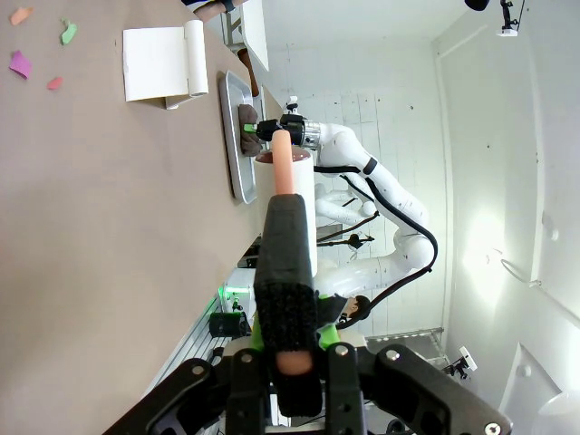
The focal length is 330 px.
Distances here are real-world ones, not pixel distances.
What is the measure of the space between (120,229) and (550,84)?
262.8cm

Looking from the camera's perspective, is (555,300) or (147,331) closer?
(147,331)

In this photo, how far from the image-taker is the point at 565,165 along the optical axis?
165.8 cm

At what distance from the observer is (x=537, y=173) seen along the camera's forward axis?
6.605 feet

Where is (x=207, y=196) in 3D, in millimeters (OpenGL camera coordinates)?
(-183, 78, -650)

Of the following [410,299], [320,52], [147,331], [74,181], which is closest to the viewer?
[74,181]

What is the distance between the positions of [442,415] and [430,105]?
4.580 m

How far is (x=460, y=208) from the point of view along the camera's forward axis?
3.689 metres

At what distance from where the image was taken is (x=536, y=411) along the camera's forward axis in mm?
1835

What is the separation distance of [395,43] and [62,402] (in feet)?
15.635

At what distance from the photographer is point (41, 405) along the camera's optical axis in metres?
0.183

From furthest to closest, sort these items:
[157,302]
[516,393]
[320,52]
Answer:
[320,52], [516,393], [157,302]

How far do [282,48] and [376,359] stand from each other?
4.679 metres

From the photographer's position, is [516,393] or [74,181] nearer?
[74,181]

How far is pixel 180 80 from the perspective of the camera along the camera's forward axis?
15.18 inches

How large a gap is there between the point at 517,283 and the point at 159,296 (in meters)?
2.897

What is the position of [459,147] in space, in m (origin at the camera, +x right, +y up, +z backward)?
(1.977, 1.059, -3.546)

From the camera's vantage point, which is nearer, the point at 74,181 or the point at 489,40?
the point at 74,181

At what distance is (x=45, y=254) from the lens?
0.223 metres

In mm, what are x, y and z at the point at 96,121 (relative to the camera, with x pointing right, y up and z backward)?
(-219, 124, -299)

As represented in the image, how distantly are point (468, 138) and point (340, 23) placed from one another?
6.677ft

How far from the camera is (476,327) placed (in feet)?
10.550

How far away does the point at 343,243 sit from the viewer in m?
2.856
